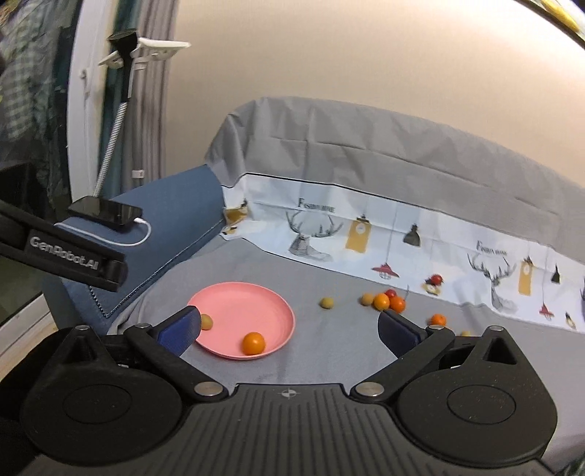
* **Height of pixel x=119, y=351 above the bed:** 11.6 in
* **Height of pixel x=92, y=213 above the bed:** 6.9 in
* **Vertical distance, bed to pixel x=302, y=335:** 0.0 in
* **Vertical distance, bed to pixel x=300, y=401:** 12.4 in
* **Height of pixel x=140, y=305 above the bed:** 1.0 in
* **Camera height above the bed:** 14.6 in
